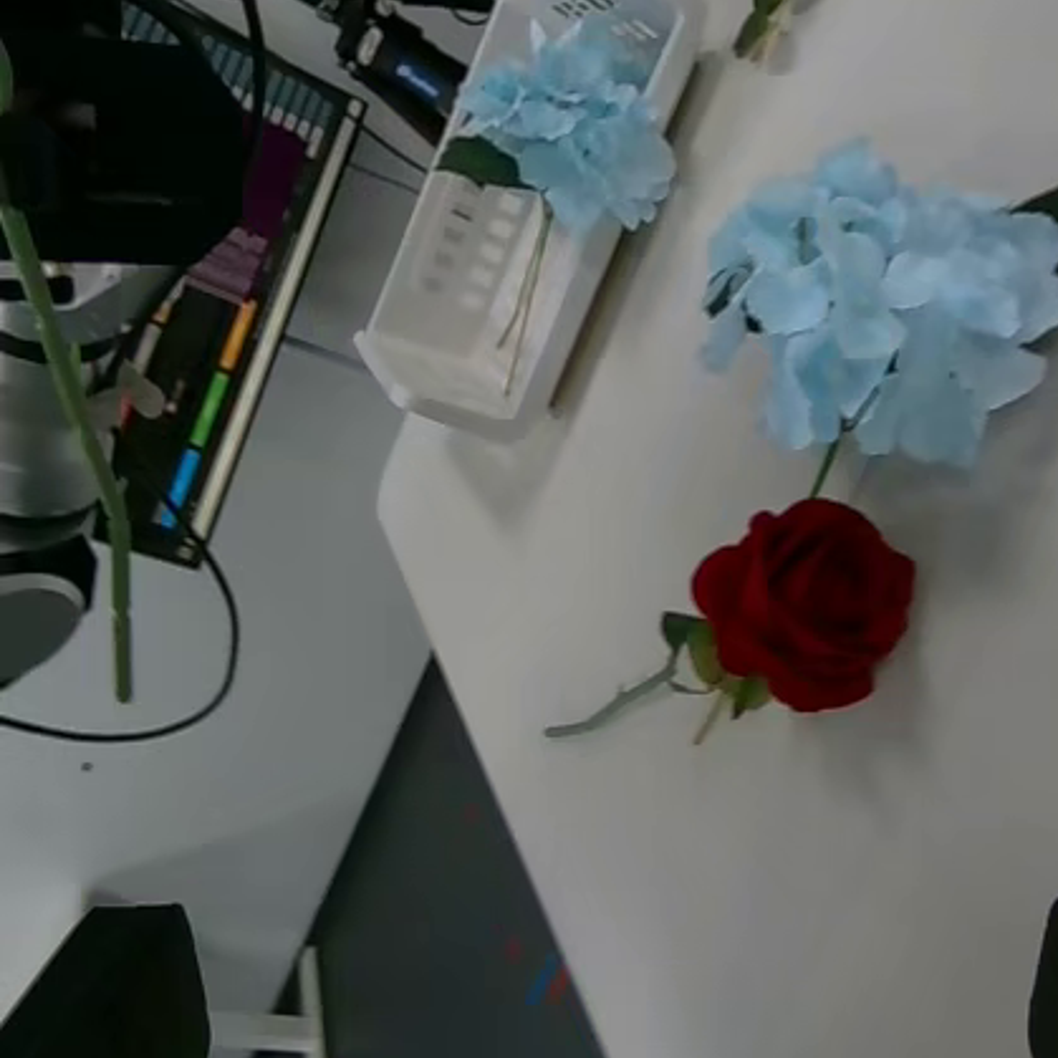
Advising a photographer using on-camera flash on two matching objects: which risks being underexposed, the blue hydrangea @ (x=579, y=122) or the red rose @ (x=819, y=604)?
The blue hydrangea.

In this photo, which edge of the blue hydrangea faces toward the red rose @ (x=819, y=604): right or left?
Right.

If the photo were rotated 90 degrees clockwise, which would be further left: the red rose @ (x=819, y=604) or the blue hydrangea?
The red rose.

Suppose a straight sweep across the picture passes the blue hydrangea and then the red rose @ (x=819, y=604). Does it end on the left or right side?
Right.

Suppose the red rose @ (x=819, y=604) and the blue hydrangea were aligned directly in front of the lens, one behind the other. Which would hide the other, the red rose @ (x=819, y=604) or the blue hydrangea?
The red rose.

